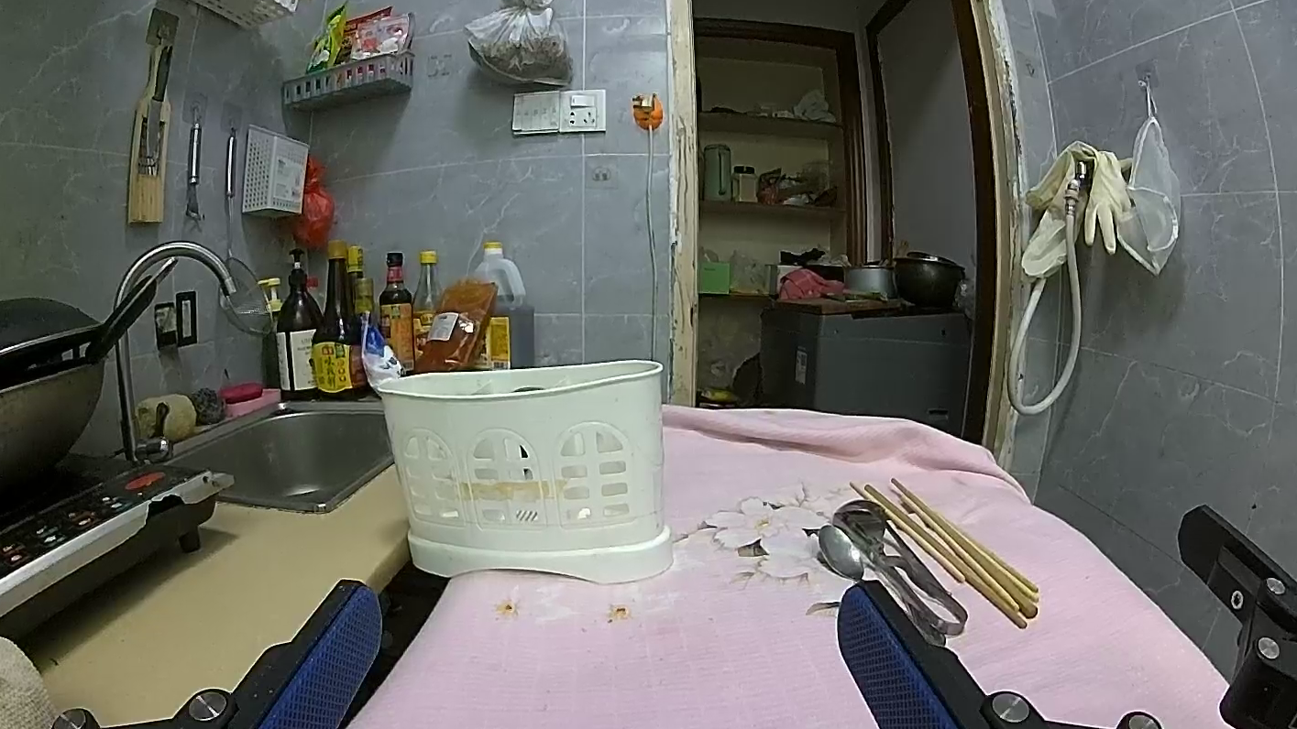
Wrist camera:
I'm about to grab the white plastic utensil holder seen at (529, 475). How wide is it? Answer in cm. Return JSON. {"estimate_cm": 17.3}
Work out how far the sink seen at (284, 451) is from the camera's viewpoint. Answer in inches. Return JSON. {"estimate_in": 31.1}
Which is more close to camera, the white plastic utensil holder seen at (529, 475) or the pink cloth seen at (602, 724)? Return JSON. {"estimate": "pink cloth"}
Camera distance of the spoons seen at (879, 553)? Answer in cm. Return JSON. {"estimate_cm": 35.4}
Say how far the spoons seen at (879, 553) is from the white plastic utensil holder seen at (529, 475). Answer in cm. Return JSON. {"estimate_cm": 24.6}
